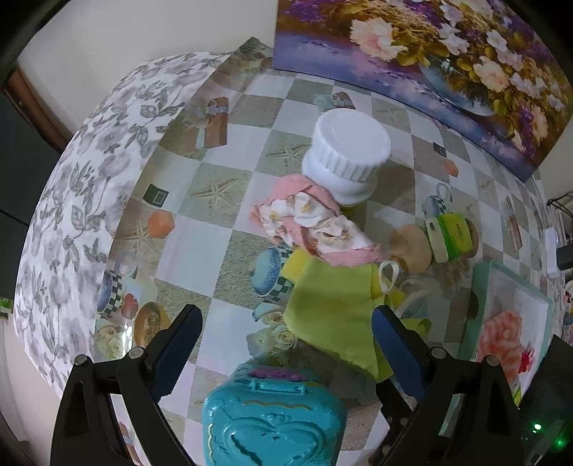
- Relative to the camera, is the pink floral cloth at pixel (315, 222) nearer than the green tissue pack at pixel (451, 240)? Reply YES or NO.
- YES
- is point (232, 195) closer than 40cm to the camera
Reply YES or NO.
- YES
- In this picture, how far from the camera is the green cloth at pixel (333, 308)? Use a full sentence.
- The camera is separated from the green cloth at pixel (333, 308) by 15.1cm.
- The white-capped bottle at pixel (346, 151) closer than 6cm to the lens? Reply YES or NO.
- NO
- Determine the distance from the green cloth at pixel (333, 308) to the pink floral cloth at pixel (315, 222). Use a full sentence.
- In the real scene, the green cloth at pixel (333, 308) and the pink floral cloth at pixel (315, 222) are separated by 6.3cm, point to point.
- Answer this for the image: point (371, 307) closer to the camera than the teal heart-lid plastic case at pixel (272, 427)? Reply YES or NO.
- NO
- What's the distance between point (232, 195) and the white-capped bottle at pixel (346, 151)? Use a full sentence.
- Measured in 3D, the distance from point (232, 195) to the white-capped bottle at pixel (346, 151) is 13.5cm.
